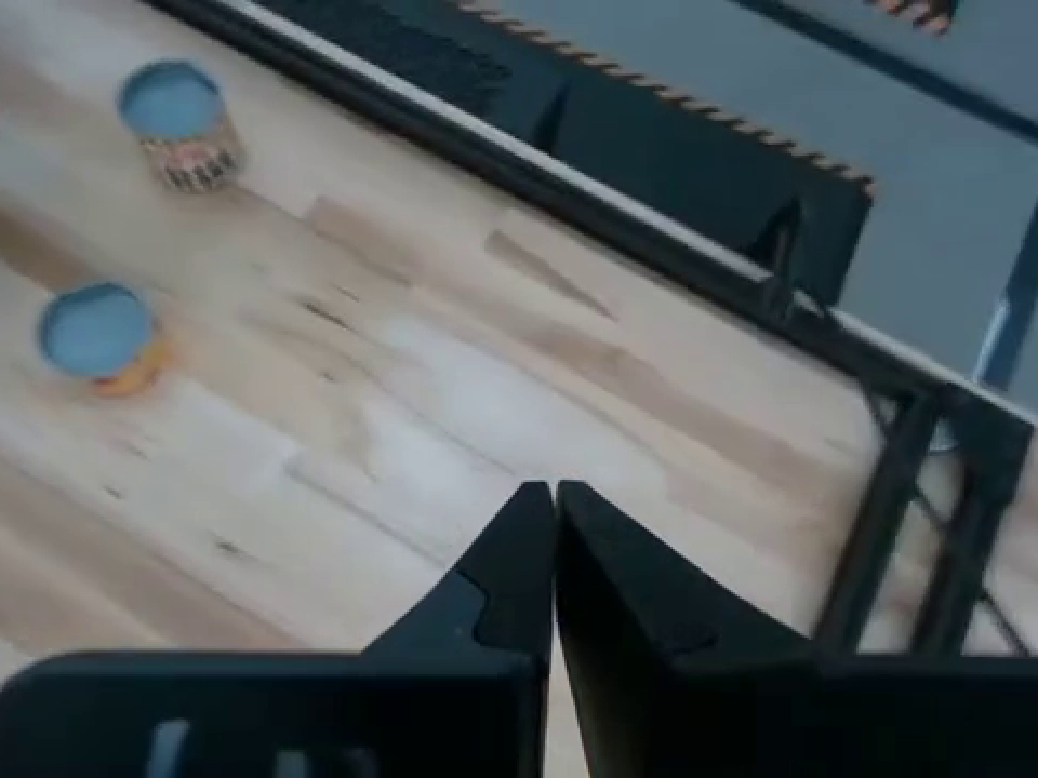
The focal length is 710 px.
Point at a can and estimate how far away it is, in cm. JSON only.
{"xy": [174, 115], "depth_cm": 45.0}
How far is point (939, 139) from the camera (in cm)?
165.3
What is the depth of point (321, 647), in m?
0.39
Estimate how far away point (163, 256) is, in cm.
47.5
